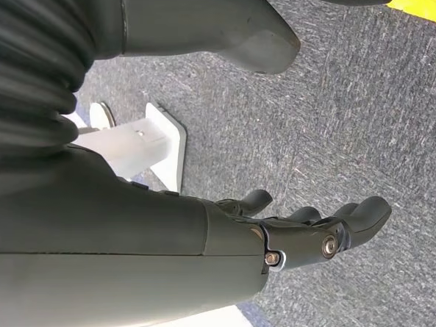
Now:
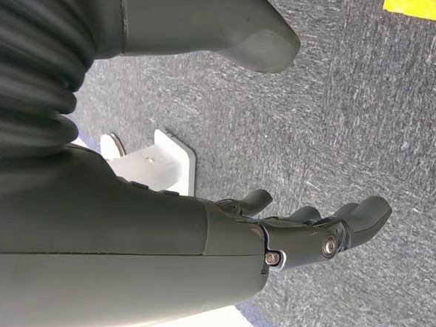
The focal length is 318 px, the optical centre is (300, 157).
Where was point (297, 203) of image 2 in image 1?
[284, 189]
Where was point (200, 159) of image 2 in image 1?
[191, 136]
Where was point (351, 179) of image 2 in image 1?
[338, 170]
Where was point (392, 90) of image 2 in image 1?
[385, 86]
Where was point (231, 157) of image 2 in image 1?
[222, 137]
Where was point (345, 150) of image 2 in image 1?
[335, 140]
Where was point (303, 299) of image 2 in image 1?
[283, 281]
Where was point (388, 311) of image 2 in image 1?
[363, 297]
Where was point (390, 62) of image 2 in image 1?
[386, 59]
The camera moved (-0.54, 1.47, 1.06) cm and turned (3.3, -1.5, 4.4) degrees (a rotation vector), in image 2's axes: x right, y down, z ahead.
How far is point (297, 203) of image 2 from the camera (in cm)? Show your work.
Same point in image 1: (284, 189)
Lens distortion: small
With the camera's turn undone = (284, 189) rotated by (-3.3, 1.5, -4.4) degrees = (295, 208)
Parallax in y = 208 - 203 = 5 px, too small to triangulate
Estimated depth ~ 93.3 cm
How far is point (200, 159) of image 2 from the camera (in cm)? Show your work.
Same point in image 1: (191, 136)
Lens distortion: small
With the camera's turn undone = (191, 136) rotated by (-3.3, 1.5, -4.4) degrees = (200, 162)
Parallax in y = 162 - 159 = 3 px, too small to triangulate
Estimated depth ~ 124.3 cm
